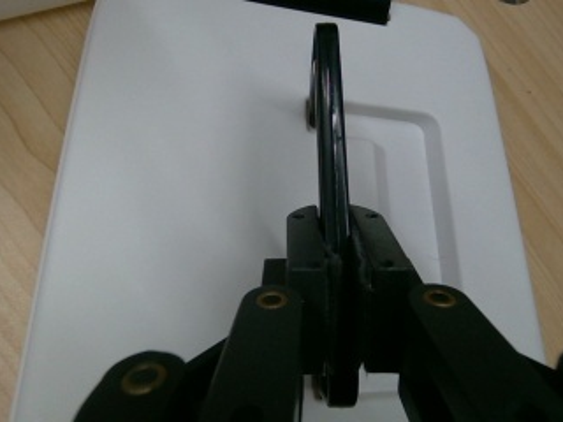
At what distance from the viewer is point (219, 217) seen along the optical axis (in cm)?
16.5

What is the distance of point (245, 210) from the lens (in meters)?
0.167

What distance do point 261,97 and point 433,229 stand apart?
10.3 cm

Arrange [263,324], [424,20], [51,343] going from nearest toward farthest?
[263,324]
[51,343]
[424,20]

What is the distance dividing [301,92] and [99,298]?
12.6cm

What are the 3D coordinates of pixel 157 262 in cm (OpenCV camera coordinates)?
(-5.0, 2.1, 15.6)

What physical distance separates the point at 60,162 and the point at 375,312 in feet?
0.463

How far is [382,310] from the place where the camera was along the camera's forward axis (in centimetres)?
7.5

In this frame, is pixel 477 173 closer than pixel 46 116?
No

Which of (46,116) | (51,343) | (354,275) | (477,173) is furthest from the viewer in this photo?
(477,173)

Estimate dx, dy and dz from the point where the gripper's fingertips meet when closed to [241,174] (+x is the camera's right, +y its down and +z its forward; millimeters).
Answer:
(-31, -22, 58)

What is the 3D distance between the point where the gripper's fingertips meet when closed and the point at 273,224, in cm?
5.8

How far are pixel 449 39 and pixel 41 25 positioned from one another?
7.97 inches

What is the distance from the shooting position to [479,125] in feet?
0.635

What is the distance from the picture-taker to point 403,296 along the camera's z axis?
0.074 meters

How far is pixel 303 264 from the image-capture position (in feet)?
0.258

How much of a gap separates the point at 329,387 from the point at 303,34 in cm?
16.8

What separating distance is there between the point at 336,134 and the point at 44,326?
0.417 feet

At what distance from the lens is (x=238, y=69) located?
181 mm

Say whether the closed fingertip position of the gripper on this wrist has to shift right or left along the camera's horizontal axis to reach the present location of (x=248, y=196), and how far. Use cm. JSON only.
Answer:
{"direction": "left", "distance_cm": 2.8}

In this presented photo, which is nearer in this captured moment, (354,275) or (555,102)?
(354,275)

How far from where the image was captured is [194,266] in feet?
0.521

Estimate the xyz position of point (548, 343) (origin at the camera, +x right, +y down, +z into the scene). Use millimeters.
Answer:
(132, 66, 182)

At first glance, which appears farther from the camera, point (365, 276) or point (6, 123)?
point (6, 123)

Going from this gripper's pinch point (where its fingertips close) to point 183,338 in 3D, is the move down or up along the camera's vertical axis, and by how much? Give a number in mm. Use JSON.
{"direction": "down", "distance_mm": 44}

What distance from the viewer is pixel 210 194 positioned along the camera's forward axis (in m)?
0.166

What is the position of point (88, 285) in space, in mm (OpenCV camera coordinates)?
(-73, 29, 149)
